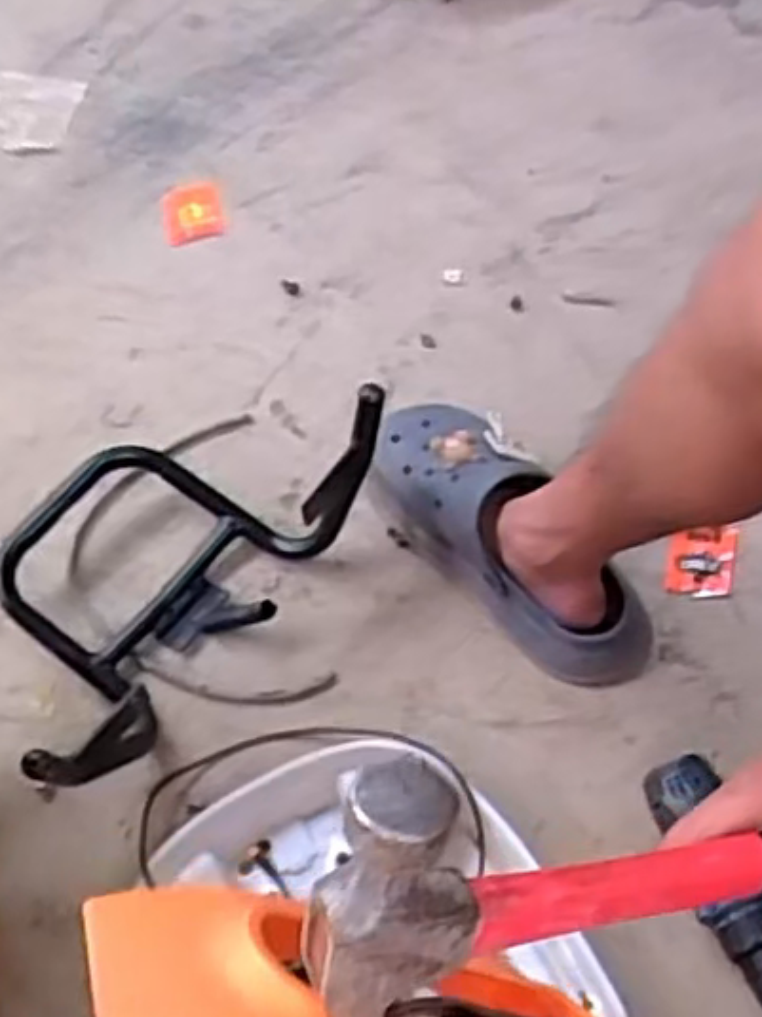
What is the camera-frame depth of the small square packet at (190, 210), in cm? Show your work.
Opposite edges: (161, 215), (226, 215)
Real size parallel to the image plane ≈ 6.1 cm
Size in the image = 226 − 161 = 65 px
Focal length ≈ 1150 px
Depth = focal length × real size / size in the image = 1150 × 6.1 / 65 = 107.9 cm
